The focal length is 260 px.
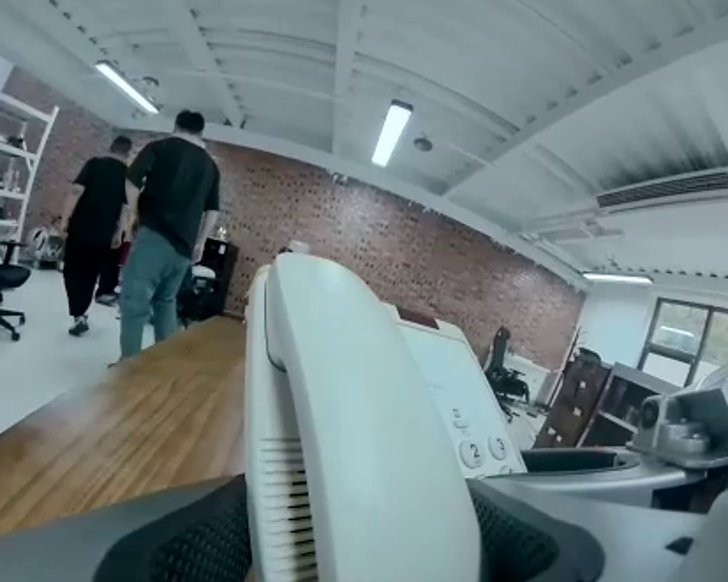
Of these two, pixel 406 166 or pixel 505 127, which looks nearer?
pixel 505 127

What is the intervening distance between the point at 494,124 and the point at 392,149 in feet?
3.228

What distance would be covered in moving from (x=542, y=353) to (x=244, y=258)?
4869 millimetres

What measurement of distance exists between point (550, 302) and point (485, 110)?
10.848ft

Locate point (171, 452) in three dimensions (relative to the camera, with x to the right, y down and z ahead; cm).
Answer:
(-21.3, 16.7, 21.6)

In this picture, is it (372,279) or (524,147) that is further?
(372,279)

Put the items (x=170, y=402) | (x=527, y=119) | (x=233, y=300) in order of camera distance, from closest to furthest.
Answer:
1. (x=170, y=402)
2. (x=527, y=119)
3. (x=233, y=300)

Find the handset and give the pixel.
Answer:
(328, 492)

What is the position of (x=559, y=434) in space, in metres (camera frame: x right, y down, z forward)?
(1.219, 0.834, 1.250)

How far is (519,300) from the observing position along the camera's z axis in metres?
3.869

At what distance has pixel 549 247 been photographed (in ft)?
12.248

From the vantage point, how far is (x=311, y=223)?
352.2 cm

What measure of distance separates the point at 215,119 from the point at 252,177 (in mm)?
1018

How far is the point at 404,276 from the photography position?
3669mm

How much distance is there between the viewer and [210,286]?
285.7cm

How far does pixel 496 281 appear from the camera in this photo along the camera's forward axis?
3.820 m

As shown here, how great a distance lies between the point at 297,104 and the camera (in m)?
2.714

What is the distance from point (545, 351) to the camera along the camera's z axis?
3.926m
